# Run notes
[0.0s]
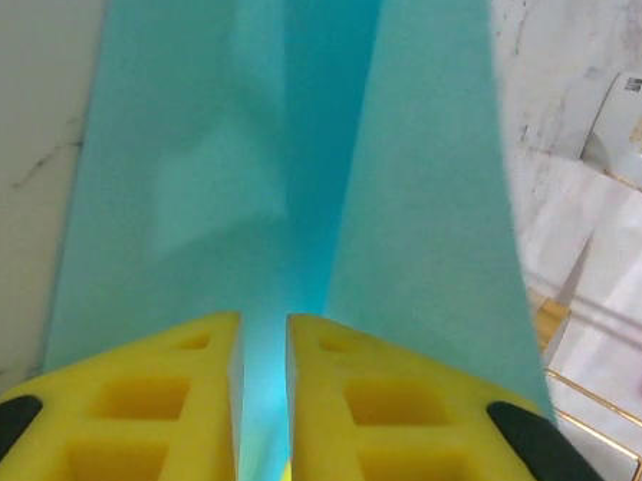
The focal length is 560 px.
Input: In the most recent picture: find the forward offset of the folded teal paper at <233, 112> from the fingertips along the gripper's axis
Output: About 1.6 centimeters, forward only.
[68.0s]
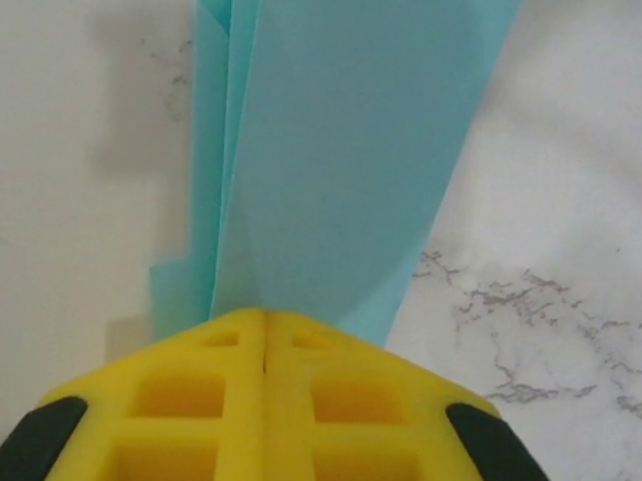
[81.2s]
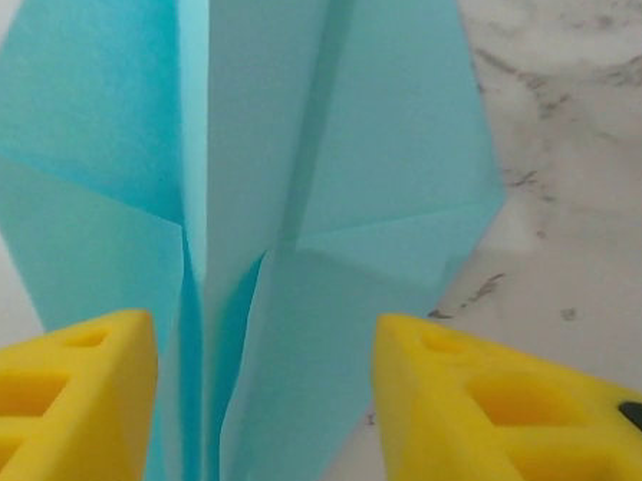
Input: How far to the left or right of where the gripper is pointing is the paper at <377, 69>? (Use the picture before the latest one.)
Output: My estimate is 2.0 centimeters right.
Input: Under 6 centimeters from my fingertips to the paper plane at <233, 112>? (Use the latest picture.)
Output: Yes
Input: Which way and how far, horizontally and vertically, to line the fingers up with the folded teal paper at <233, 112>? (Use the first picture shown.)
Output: Jog 0.6 centimeters left and 3.5 centimeters up.
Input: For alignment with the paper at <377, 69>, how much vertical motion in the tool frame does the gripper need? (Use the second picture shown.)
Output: Nudge it 3.7 centimeters up.
